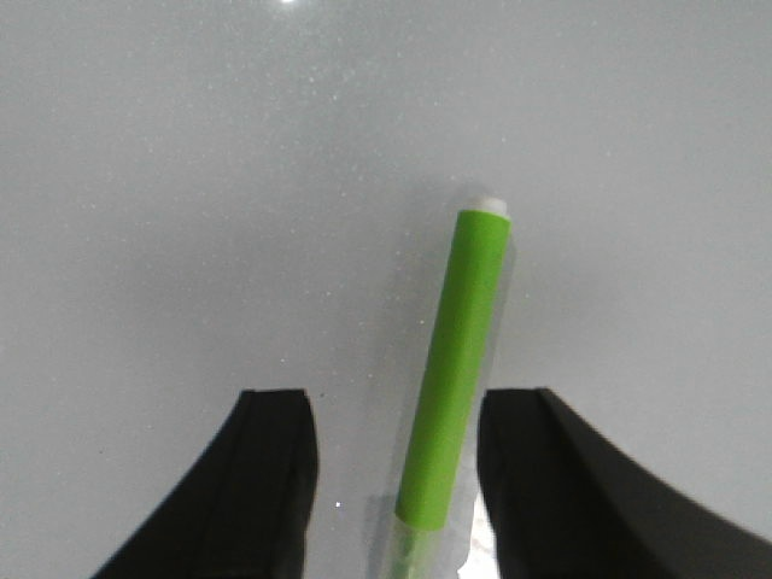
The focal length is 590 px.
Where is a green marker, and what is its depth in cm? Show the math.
Location: (465, 313)
Endpoints: (423, 384), (473, 395)
Span in the image = √((473 − 423)² + (395 − 384)²) = 51 px
Actual span ≈ 1.5 cm
Depth = focal length × actual span ÷ span in the image = 590 × 1.5 ÷ 51 = 17.4 cm
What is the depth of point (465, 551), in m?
0.182
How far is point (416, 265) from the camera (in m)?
0.186
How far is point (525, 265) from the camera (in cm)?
18.4
